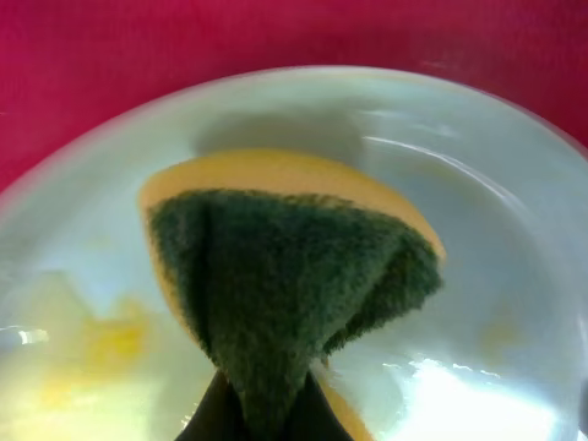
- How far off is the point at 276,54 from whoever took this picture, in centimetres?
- 9.0 centimeters
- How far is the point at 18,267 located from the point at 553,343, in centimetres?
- 14.4 centimeters
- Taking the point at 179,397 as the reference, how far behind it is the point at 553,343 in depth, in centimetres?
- 2.2 centimeters
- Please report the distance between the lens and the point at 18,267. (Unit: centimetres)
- 8.5 centimeters
